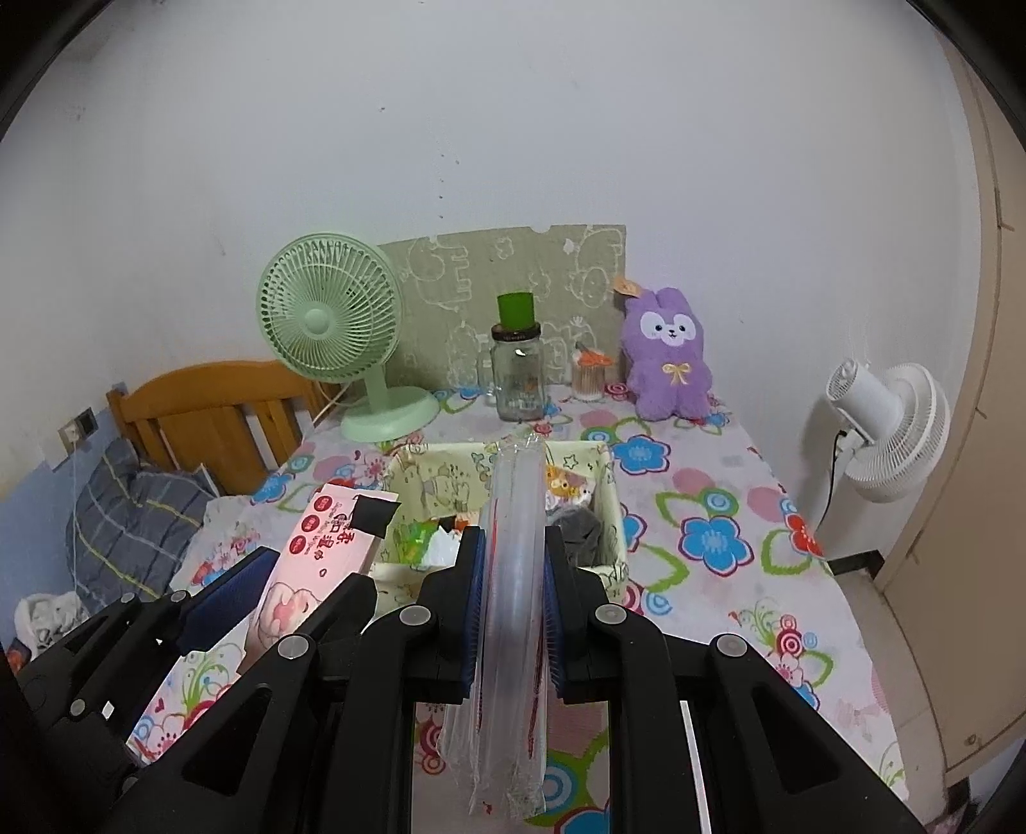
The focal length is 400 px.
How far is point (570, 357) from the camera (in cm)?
68.2
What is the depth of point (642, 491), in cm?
42.9
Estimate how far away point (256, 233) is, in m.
0.580
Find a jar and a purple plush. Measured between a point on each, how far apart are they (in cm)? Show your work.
Jar: at (514, 348), depth ≈ 53.8 cm
Purple plush: at (660, 337), depth ≈ 54.3 cm
Gap in the image plane ≈ 21.9 cm
Depth gap = 54.3 - 53.8 = 0.5 cm
Straight-line distance = √(gap in the image plane² + depth gap²) = √(21.9² + 0.5²) = 21.9 cm
